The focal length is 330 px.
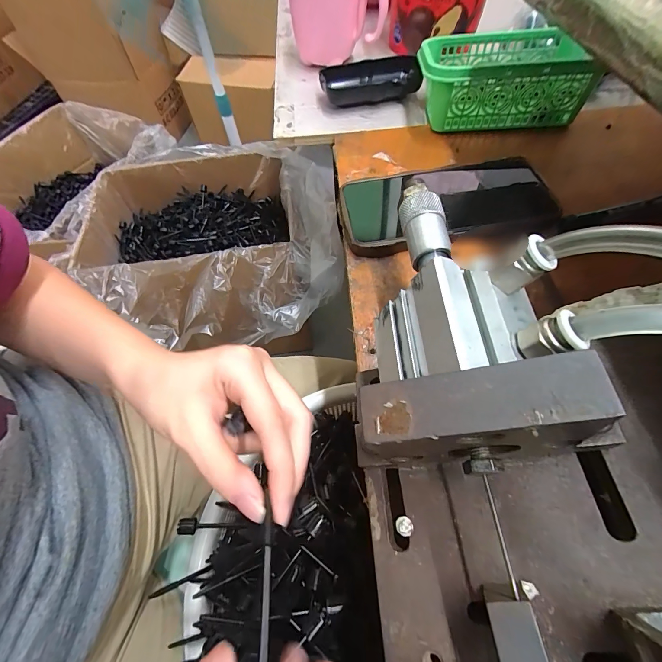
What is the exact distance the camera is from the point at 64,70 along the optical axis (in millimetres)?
1354

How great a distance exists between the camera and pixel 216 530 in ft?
1.09

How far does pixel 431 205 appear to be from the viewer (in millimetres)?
181

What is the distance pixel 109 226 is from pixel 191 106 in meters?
1.14

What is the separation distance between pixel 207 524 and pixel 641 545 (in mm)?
336

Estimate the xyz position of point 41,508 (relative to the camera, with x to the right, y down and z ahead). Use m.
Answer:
(-0.186, 0.114, 0.213)

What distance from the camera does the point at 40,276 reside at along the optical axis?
10.12 inches

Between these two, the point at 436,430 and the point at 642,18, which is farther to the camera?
the point at 642,18

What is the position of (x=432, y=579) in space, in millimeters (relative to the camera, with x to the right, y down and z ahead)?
(43, 105, 140)

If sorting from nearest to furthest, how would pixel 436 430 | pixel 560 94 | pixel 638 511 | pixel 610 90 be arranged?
pixel 436 430
pixel 638 511
pixel 560 94
pixel 610 90

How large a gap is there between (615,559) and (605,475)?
0.097 feet

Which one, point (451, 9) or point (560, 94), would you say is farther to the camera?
point (451, 9)

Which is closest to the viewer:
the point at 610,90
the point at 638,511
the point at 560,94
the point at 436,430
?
the point at 436,430

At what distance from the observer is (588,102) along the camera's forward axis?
14.29 inches

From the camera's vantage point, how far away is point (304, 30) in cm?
40.2

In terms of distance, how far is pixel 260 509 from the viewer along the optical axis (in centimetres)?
15.8

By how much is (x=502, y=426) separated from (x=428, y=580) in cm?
9.1

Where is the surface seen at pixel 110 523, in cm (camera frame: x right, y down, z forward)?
(-17.2, 15.0, 25.8)

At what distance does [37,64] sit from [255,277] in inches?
63.18

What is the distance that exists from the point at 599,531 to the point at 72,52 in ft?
6.53

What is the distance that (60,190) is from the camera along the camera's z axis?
944mm

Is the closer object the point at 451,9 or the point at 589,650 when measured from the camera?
the point at 589,650

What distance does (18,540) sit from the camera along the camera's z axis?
196 millimetres
